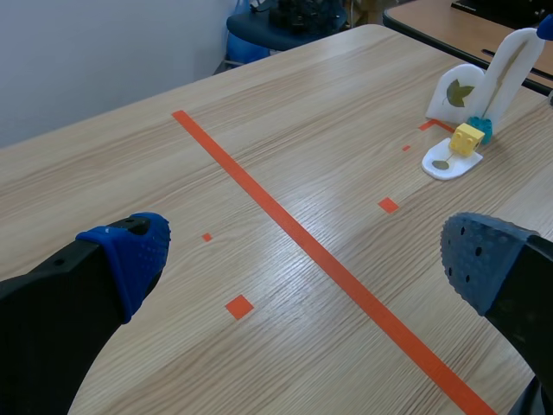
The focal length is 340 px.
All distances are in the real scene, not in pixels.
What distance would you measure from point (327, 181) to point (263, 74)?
285 millimetres

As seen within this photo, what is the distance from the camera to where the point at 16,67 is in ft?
2.63

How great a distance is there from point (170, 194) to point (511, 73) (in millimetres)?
473

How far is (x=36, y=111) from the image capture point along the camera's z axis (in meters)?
0.87

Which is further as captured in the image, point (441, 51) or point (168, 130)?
point (441, 51)

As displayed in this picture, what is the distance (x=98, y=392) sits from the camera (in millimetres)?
272

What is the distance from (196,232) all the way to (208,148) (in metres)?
0.14

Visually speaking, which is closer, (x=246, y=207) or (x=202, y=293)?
(x=202, y=293)

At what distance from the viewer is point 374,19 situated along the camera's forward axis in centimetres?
221.7

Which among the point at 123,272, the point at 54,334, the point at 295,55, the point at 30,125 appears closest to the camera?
the point at 54,334

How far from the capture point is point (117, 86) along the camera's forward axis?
1.13 metres

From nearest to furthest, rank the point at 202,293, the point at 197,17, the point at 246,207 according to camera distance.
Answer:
the point at 202,293, the point at 246,207, the point at 197,17

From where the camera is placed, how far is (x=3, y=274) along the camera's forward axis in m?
0.34

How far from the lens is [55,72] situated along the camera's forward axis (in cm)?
89.7

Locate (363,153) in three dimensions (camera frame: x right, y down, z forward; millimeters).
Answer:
(116, -85, 474)

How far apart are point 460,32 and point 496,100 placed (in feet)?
1.28

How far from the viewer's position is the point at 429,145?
49.1 centimetres

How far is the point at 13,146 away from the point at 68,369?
51.9 cm

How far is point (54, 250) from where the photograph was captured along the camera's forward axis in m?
0.36

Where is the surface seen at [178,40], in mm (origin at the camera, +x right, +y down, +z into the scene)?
(-428, -736, 1422)

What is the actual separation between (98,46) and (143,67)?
236 mm

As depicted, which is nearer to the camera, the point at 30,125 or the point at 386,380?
the point at 386,380

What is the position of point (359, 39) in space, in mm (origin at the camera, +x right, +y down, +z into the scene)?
(170, -373, 718)
